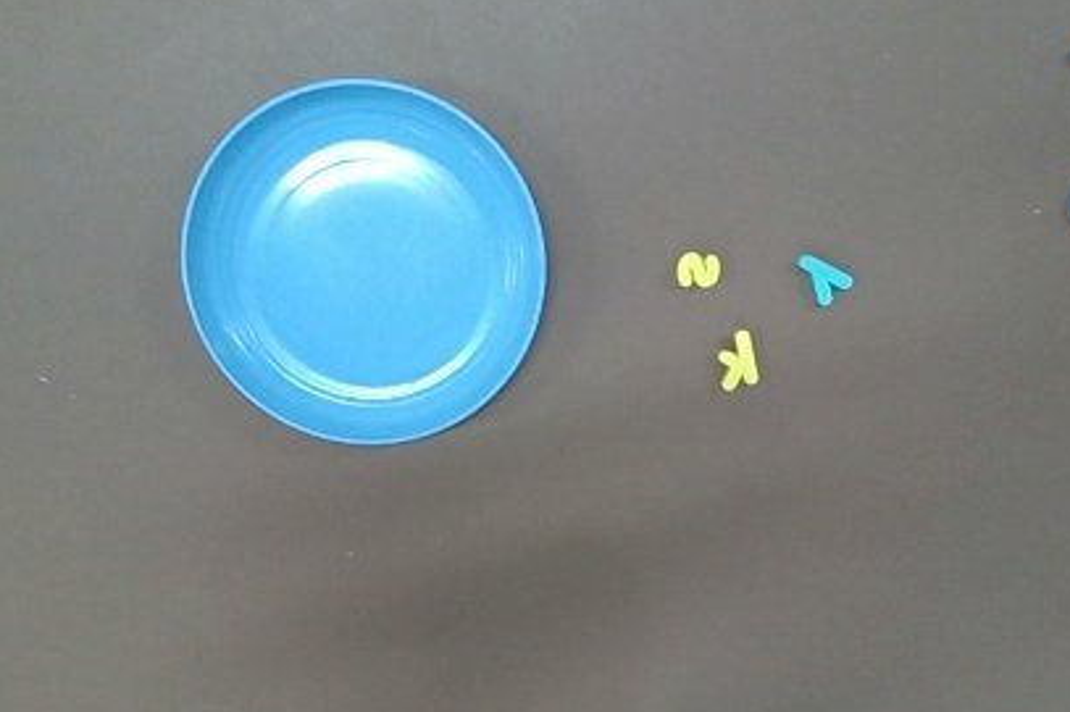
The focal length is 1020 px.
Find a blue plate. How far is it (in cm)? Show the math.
Pixel: (361, 224)
Endpoints: (365, 80), (365, 442)
Span in pixels = 442 − 80 = 362 px
True span ≈ 19.7 cm
Distance = focal length × true span ÷ span in pixels = 1020 × 19.7 ÷ 362 = 55.5 cm
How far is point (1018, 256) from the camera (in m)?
0.605
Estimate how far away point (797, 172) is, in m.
0.584
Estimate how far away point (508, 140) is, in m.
0.568
